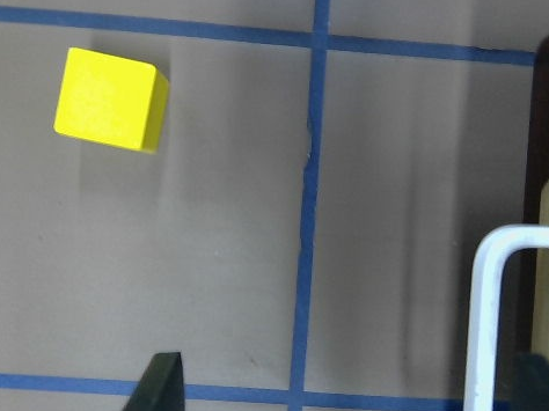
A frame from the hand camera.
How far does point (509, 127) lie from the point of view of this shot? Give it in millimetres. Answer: 369 mm
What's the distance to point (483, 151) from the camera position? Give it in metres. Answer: 0.370 m
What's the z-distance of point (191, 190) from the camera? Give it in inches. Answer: 14.6 in
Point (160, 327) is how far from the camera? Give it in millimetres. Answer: 378 mm
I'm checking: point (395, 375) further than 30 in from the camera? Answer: nope
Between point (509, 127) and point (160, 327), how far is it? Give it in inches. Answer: 10.9 in
